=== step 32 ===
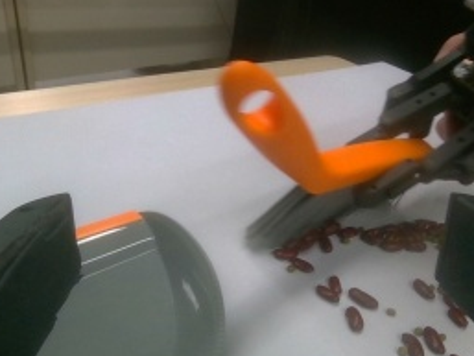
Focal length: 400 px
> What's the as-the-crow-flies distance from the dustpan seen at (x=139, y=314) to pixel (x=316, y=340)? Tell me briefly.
Approximately 0.095 metres.
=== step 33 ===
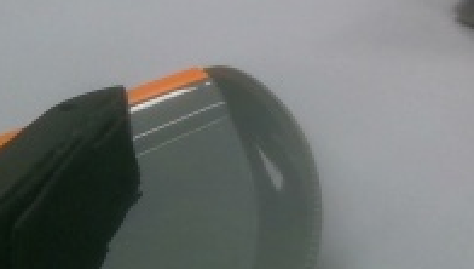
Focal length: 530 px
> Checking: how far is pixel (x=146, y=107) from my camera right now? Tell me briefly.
0.242 metres.
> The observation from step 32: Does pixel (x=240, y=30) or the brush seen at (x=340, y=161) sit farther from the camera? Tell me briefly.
Pixel (x=240, y=30).
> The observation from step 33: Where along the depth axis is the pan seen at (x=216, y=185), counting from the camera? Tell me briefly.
Its depth is about 0.217 metres.
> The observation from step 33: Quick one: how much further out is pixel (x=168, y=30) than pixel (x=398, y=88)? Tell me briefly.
Roughly 0.039 metres farther from the camera.
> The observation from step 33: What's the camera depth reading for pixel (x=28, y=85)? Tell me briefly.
About 0.264 metres.
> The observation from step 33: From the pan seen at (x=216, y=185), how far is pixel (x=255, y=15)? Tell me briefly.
They're about 0.128 metres apart.
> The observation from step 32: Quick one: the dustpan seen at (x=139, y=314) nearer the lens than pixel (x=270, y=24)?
yes
